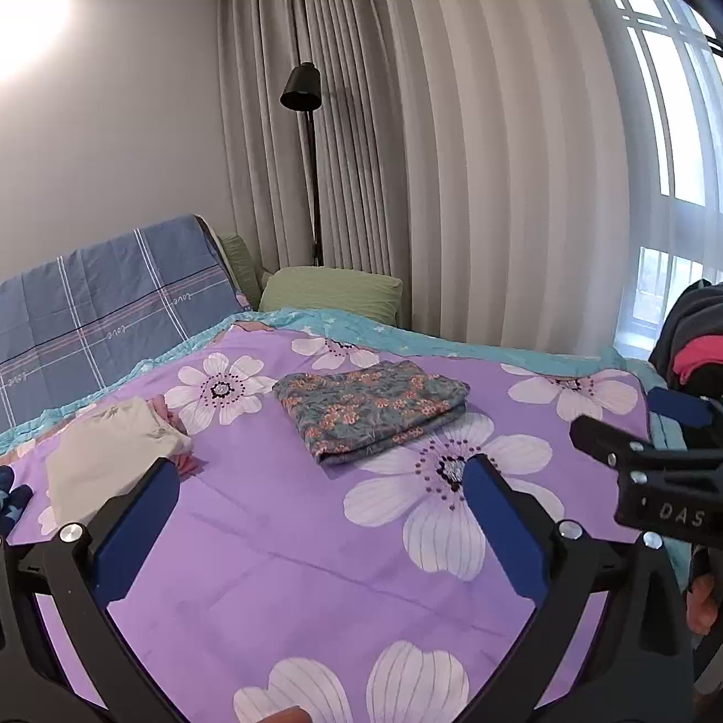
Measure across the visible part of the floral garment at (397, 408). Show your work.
Actual size ≈ 22.9 cm
Edge pixels: (293, 422), (466, 399)
Apparent size = √((466 - 293)² + (422 - 399)²) = 175 px
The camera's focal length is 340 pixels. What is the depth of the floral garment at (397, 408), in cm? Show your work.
Distance from the camera = focal length · actual size / apparent size = 340 · 22.9 / 175 = 44.5 cm
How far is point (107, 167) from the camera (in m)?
1.025
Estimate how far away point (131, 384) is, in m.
0.721
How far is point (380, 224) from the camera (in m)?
1.047
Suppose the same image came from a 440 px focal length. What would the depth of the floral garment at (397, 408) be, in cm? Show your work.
Distance from the camera = focal length · actual size / apparent size = 440 · 22.9 / 175 = 57.6 cm
